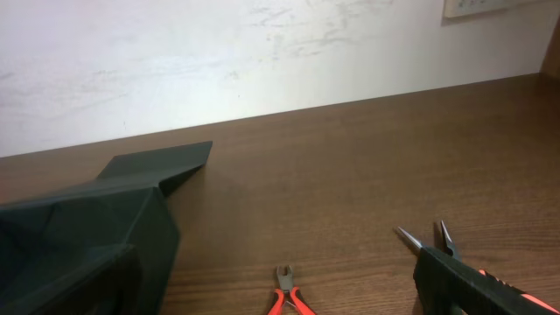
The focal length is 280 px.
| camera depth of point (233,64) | 57.4 cm. |
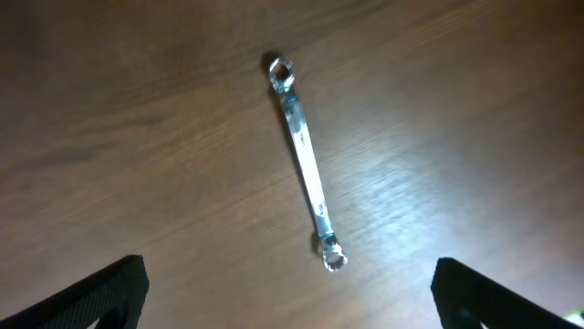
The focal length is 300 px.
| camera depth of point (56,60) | 17.2 cm. |
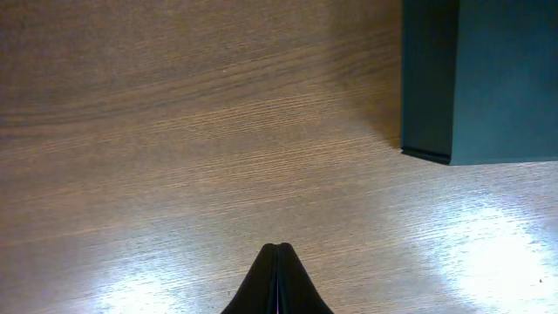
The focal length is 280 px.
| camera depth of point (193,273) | 28.9 cm. |
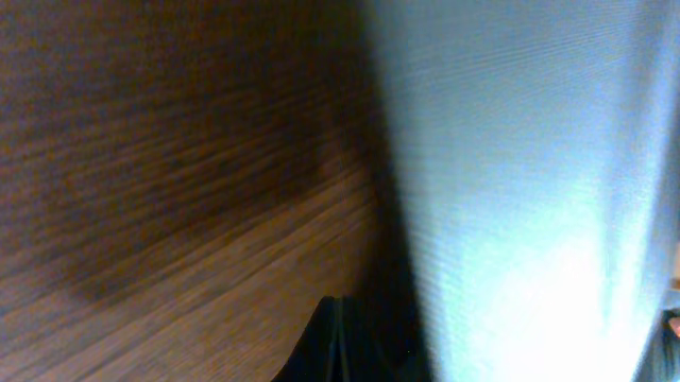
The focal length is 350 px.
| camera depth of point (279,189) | 12.6 cm. |
